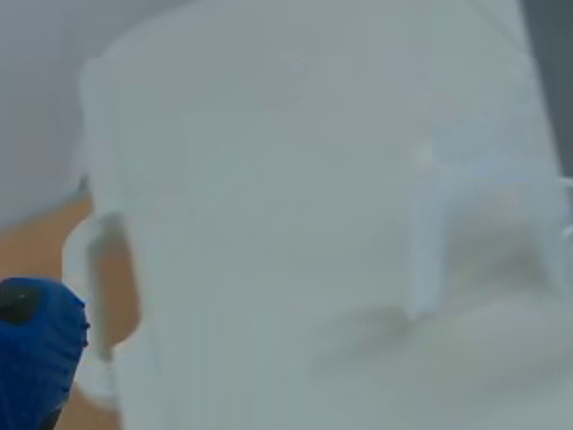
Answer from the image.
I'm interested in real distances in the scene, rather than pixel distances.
What is the direct line distance between the point at (22, 184) and the point at (367, 211)? Answer: 56.2 centimetres
Am I right that the point at (363, 376) is closer to the camera than the point at (367, 211), or not? Return a boolean. Answer: true
From this vantage point, how far off is the point at (425, 346)? Answer: 31.3 centimetres
What's the length of the vector from the point at (190, 251) to the point at (425, 346)? Answer: 13.7 centimetres
What's the camera's distance to the point at (543, 149)? Answer: 38.1 centimetres
Estimate the depth separation of the point at (22, 184) relative to the point at (350, 207). Answer: 45.1 centimetres
depth from camera for the point at (190, 251) Answer: 39.1 centimetres
